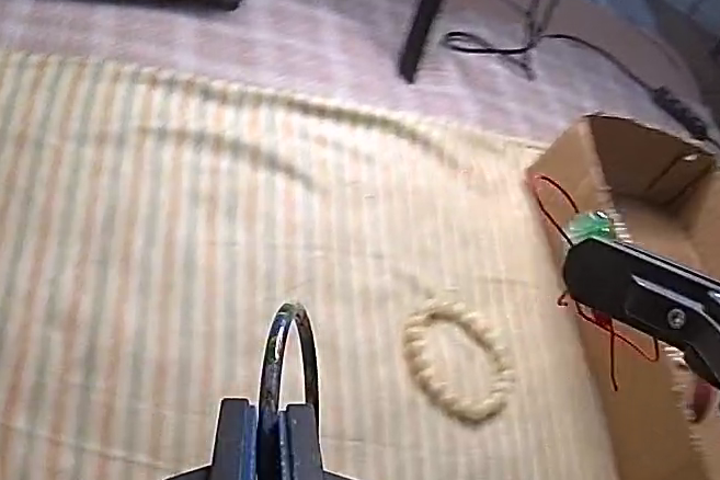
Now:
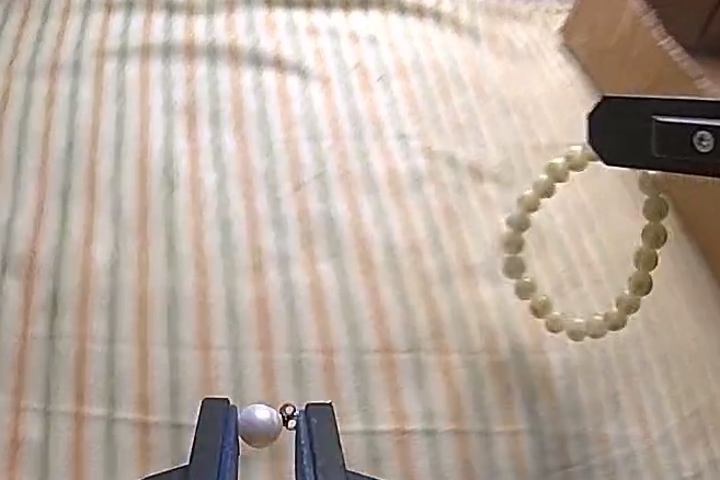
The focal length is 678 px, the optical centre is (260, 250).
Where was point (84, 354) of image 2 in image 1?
[112, 406]
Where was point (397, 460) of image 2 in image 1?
out of view
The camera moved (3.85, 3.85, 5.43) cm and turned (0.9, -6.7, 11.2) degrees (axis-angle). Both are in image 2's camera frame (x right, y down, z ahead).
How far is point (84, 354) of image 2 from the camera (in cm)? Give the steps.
Same point in image 1: (112, 406)
Lens distortion: small
With the camera's turn undone = (112, 406) rotated by (-0.9, 6.7, -11.2) degrees = (226, 433)
Shift in x = 226 - 84 = 142 px
Pixels from centre = 226 - 260 = -34 px
Depth = (focal length * move right - pixels from centre * move ahead) / shift = (678 * 3.85 - (-34) * 5.43) / 142 = (2610.3 - (-184.62)) / 142 = 2794.92 / 142 = 19.7 cm
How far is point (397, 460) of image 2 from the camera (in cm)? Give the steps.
Same point in image 1: out of view, so can't triangulate
Estimated depth ~ 18.8 cm
